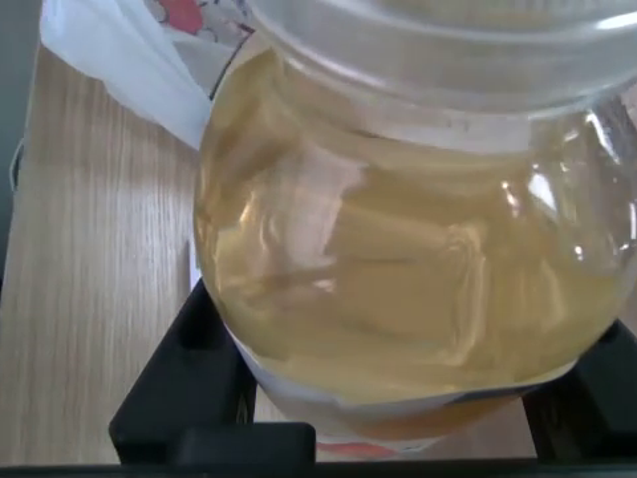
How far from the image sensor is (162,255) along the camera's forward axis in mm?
323

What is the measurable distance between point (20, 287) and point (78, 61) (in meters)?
0.158

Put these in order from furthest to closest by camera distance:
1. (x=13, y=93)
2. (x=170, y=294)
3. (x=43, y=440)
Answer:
(x=13, y=93)
(x=170, y=294)
(x=43, y=440)

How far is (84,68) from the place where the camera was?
0.313 m

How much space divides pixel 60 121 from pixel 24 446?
21.8 centimetres

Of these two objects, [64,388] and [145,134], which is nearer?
[64,388]

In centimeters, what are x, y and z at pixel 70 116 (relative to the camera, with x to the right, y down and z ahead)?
(-18.4, -9.2, 33.0)

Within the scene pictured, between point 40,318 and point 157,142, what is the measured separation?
160mm

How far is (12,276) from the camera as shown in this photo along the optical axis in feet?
0.886

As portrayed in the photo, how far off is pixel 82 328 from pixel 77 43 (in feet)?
0.612

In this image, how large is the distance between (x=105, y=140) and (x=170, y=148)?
0.049 metres

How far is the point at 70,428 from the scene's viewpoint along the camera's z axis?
254mm

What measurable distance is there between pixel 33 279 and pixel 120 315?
2.15 inches

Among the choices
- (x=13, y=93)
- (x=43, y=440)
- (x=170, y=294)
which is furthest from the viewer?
(x=13, y=93)

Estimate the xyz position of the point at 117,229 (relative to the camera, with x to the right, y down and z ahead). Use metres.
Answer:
(-0.142, -0.007, 0.314)

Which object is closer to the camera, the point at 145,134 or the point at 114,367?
the point at 114,367

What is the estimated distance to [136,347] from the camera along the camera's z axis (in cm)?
28.9

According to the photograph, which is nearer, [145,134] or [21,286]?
[21,286]

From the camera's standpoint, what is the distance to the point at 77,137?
0.326m

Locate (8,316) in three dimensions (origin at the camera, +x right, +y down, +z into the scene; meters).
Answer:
(-0.182, 0.046, 0.261)

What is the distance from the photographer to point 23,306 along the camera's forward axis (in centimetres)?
26.7

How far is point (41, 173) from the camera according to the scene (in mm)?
303

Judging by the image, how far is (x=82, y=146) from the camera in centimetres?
32.5
